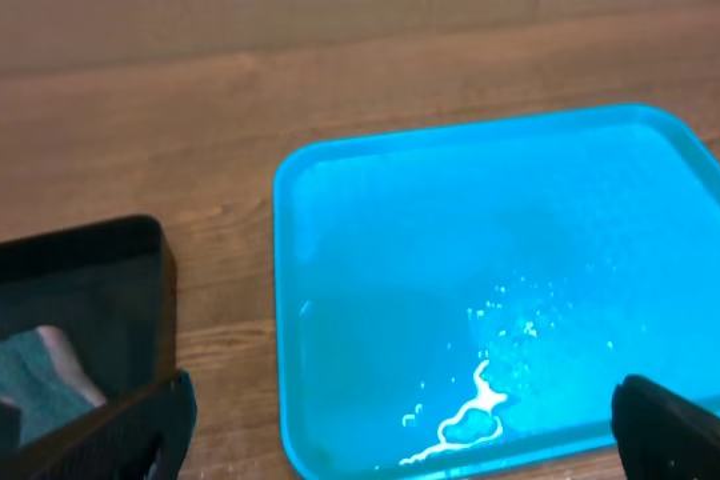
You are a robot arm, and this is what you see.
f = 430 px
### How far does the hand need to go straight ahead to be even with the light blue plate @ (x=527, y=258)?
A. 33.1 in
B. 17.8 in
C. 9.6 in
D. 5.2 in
C. 9.6 in

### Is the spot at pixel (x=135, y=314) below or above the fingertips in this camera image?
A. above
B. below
A. above

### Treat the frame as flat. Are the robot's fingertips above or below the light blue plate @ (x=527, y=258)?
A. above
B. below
B. below

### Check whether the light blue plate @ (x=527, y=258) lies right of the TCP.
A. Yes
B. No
A. Yes

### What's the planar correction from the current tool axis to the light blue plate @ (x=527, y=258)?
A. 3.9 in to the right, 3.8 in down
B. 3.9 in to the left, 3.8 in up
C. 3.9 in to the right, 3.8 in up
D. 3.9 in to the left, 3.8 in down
A. 3.9 in to the right, 3.8 in down

